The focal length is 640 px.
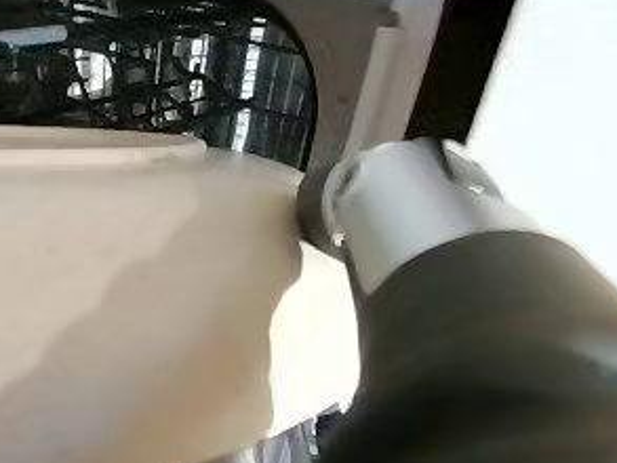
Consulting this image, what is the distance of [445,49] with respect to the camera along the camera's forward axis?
19.2cm

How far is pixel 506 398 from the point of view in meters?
0.051

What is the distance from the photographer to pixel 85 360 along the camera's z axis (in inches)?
3.34

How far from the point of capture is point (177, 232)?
0.325 ft

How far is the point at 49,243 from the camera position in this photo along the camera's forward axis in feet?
0.286

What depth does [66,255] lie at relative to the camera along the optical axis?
88 mm

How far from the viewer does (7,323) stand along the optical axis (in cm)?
8.1

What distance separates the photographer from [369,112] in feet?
0.669

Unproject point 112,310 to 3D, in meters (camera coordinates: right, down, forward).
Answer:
(-0.027, 0.011, 0.089)

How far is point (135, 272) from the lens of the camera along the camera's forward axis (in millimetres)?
92
